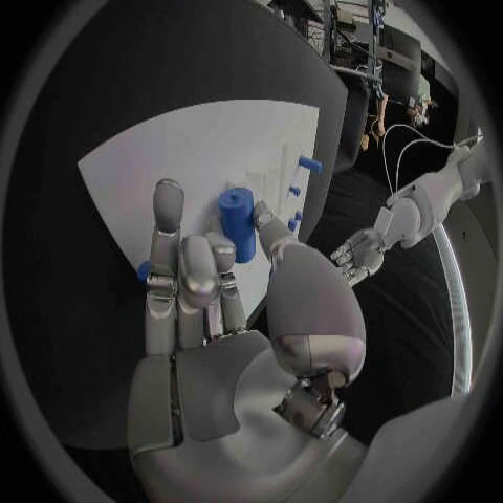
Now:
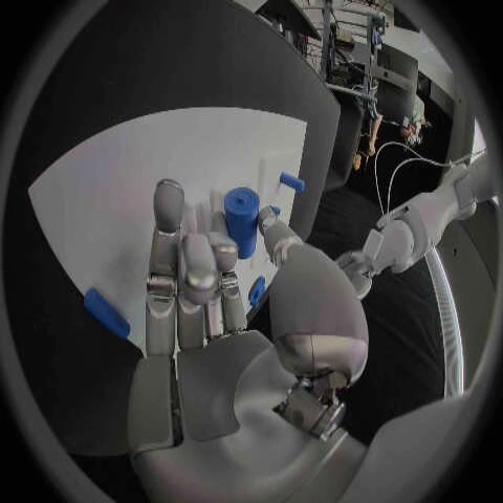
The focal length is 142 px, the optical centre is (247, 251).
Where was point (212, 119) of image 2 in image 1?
[246, 111]
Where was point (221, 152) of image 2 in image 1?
[254, 139]
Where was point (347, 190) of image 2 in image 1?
[355, 171]
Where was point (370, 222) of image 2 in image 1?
[380, 203]
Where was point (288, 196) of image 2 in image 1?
[304, 178]
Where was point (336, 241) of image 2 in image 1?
[347, 222]
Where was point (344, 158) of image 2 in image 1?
[352, 139]
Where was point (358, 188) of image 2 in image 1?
[367, 168]
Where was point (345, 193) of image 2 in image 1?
[353, 174]
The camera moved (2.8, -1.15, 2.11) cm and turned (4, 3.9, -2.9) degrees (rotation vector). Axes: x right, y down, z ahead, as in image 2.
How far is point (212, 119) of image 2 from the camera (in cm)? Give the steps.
Match in image 1: (246, 111)
Lens distortion: too large to triangulate
Depth ~ 10.3 cm
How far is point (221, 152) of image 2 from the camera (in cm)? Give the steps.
Match in image 1: (254, 139)
Lens distortion: too large to triangulate
Depth ~ 12.6 cm
